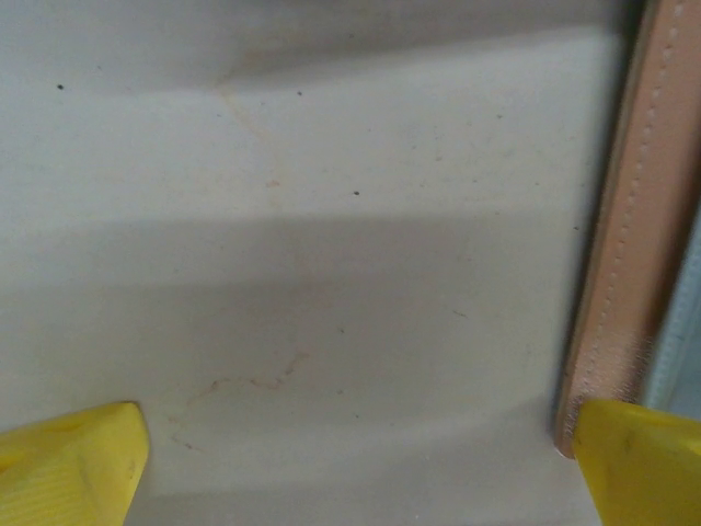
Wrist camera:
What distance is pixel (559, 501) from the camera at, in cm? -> Somewhere near 10.9cm.
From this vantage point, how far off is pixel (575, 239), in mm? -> About 83mm from the camera.
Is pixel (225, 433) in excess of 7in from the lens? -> no
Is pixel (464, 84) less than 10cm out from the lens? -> yes
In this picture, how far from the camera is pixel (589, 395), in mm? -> Maybe 94mm.
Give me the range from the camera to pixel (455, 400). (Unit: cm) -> Looks like 9.5cm.
